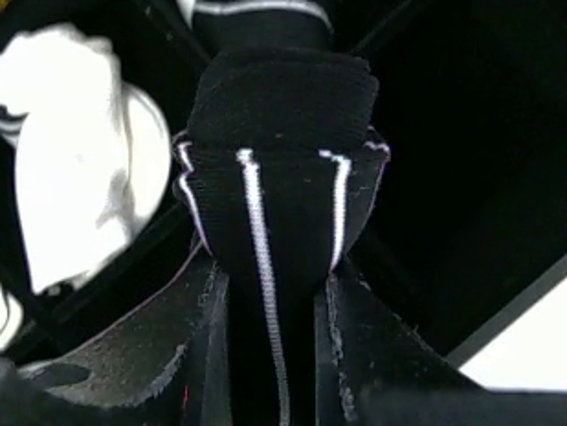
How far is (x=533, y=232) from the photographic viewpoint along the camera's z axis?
0.21 metres

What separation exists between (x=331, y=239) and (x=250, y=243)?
0.039 ft

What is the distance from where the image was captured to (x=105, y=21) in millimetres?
250

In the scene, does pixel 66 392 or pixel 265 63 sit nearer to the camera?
pixel 66 392

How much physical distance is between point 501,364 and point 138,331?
21.6cm

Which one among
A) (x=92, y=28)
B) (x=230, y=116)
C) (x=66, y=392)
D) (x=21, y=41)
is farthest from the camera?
(x=92, y=28)

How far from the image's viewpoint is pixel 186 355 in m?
0.09

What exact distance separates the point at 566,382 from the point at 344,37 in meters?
0.16

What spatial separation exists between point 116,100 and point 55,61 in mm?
23

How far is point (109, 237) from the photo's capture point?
223 millimetres

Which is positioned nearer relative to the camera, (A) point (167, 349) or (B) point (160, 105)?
(A) point (167, 349)

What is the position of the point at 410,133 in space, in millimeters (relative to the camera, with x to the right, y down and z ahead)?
(46, -29, 259)

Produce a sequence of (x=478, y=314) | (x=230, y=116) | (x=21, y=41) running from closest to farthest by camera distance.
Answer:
1. (x=230, y=116)
2. (x=478, y=314)
3. (x=21, y=41)

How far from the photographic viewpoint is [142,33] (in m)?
0.25

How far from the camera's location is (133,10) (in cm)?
25.0

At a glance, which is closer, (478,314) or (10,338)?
(478,314)

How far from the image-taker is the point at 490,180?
0.857 feet

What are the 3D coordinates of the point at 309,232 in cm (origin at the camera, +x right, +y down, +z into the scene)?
(0.4, 0.3, 10.6)

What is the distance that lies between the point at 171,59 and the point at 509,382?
17.7 centimetres

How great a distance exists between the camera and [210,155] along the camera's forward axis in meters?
0.10

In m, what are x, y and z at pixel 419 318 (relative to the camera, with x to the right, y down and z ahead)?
(0.041, 0.032, 0.219)

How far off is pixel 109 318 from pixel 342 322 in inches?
5.96

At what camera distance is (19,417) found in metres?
0.04
